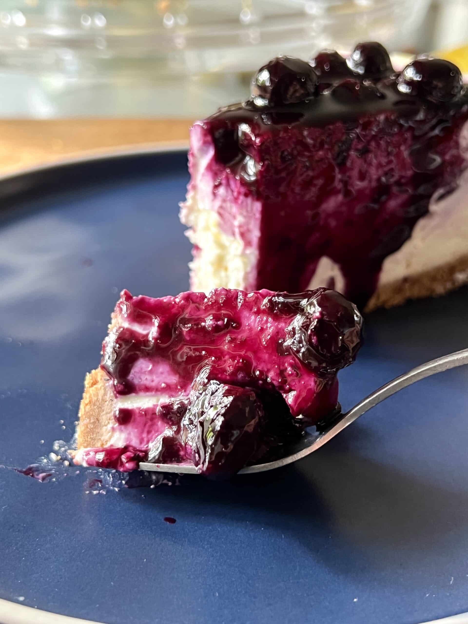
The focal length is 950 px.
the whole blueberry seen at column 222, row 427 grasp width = 1.3 cm
